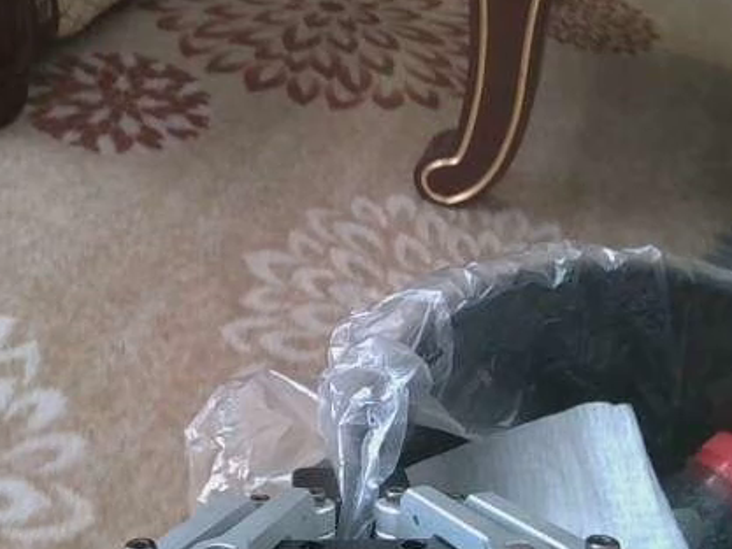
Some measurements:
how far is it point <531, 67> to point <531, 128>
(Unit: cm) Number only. 26.8
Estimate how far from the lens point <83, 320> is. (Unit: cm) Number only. 55.8
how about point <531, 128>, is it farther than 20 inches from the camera yes
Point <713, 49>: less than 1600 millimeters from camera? yes
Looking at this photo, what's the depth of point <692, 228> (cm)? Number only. 82.7
